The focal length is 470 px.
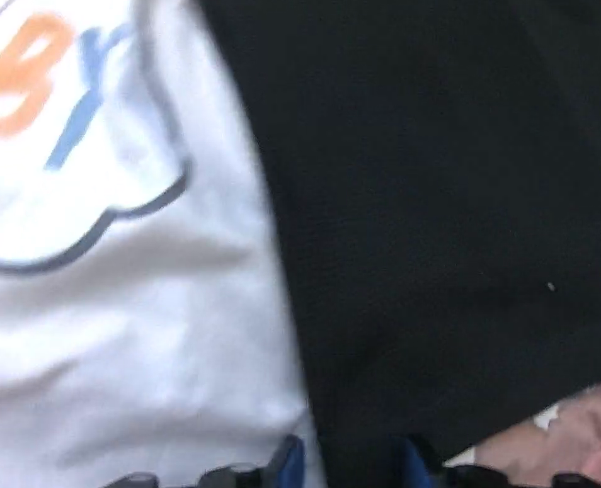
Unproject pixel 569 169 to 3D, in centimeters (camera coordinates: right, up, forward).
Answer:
(13.1, 4.2, 20.0)

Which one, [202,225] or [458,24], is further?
[458,24]

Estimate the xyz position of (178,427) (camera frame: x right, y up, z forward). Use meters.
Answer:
(-0.037, -0.052, 0.124)

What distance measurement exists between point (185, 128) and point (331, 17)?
0.062 meters

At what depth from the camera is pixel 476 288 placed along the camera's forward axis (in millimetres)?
163

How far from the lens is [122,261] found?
122 millimetres

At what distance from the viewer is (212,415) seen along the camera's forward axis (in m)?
0.129

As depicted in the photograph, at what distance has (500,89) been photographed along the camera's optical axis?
0.581ft

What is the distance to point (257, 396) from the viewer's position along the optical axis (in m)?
0.135

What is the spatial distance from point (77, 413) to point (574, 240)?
0.219 metres

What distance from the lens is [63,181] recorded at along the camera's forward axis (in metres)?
0.117

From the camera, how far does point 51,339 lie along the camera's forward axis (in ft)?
0.365

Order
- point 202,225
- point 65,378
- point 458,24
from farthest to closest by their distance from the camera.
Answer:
1. point 458,24
2. point 202,225
3. point 65,378

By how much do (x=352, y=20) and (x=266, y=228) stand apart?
0.079m

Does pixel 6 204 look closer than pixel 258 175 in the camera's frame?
Yes

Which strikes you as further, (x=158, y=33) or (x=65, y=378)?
(x=158, y=33)

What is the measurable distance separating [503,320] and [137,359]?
5.35 inches

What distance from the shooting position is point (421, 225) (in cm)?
15.1

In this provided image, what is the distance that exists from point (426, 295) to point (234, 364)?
66 mm

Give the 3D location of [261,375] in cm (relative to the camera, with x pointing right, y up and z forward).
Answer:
(-1.2, -4.0, 13.6)

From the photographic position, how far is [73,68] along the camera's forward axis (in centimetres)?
12.1

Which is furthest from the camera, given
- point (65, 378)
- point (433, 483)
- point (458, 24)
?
point (458, 24)

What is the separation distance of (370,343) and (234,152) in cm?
7.2
